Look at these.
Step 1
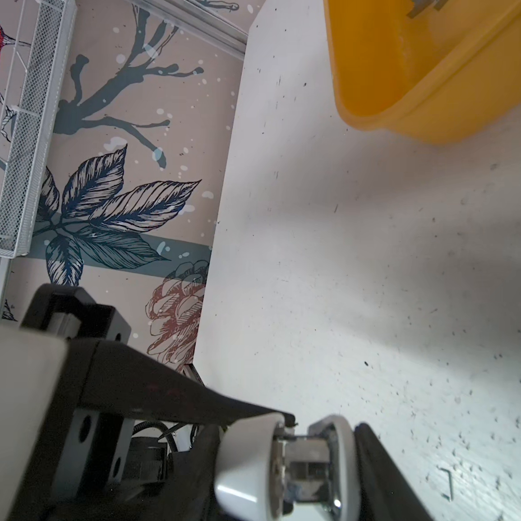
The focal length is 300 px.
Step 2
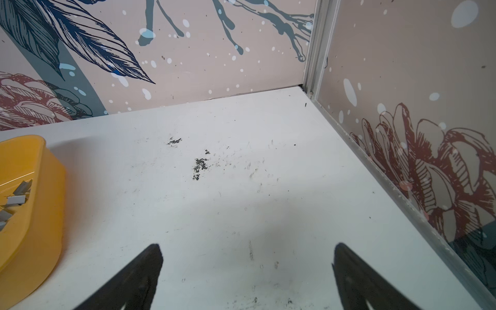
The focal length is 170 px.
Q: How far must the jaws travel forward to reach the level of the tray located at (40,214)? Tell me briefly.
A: Something like 9.6 cm.
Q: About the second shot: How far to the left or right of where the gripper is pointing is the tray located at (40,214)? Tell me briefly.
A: Roughly 24.6 cm to the left.
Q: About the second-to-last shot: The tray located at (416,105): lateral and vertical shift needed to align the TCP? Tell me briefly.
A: Approximately 6.2 cm to the right and 8.6 cm up.
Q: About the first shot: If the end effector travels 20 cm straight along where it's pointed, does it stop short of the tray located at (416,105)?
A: No
